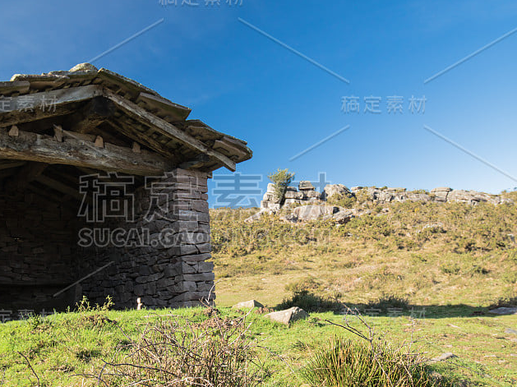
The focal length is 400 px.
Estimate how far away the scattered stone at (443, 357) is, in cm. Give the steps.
Endpoints: (431, 361), (454, 354)
Physical span ≈ 25.0 cm
Apparent span = √((454 - 431)² + (361 - 354)²) = 24 px
Depth = focal length · physical span / apparent span = 400 · 25.0 / 24 = 416.7 cm
